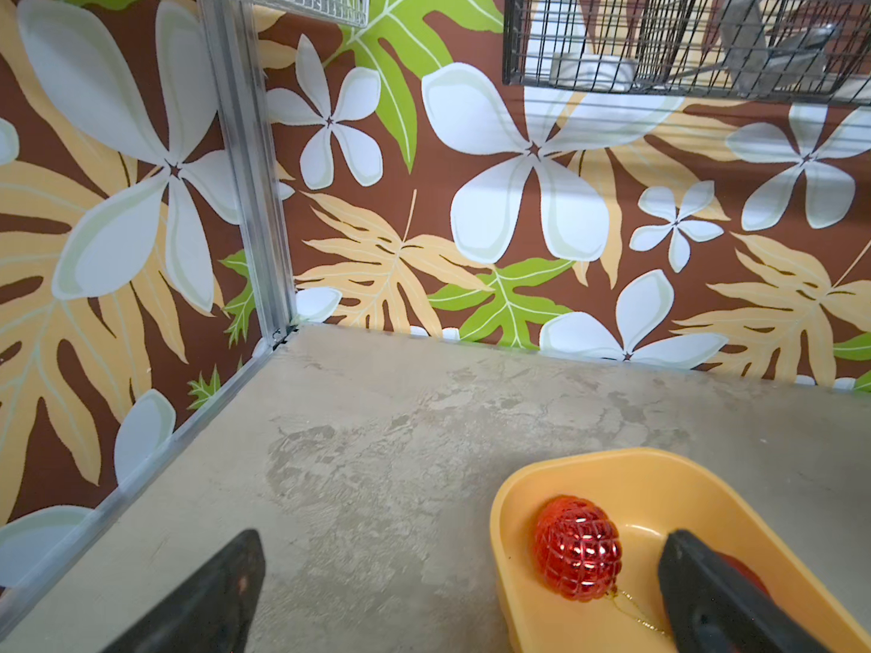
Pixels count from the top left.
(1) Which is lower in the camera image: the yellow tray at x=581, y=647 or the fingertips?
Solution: The yellow tray at x=581, y=647 is lower in the camera image.
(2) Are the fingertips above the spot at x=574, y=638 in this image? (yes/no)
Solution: Yes.
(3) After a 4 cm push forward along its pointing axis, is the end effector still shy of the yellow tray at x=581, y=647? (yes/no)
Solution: Yes
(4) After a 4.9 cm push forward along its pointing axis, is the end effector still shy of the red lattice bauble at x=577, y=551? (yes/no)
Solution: Yes
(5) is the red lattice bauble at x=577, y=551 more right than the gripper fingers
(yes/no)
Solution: Yes
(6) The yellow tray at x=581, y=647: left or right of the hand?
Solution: Going by the photo, right.
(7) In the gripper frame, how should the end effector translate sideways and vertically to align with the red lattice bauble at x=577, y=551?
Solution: You'd move 6.8 cm to the right and 13.5 cm down.
